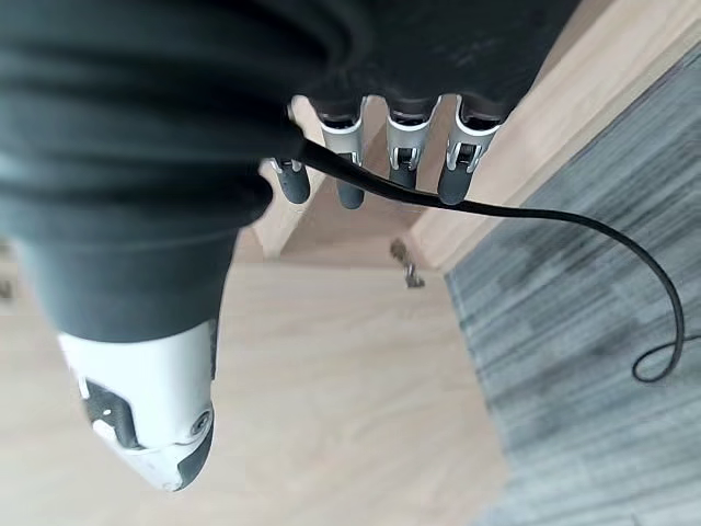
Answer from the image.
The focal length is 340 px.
Estimate the distance from the camera to the point at (638, 363).

About 52.6 cm

Estimate the distance from the camera to the point at (682, 249).

About 48.8 cm

Estimate the distance from the camera to the point at (367, 208).

About 67.4 cm

Estimate the distance from the camera to the point at (553, 322).

About 61.0 cm

Estimate the distance from the camera to the point at (205, 400).

About 7.1 cm

Estimate the distance from the camera to the point at (678, 49).

About 44.0 cm

Give the 3D distance separating the point at (98, 190) and the point at (553, 322).

About 70.9 cm

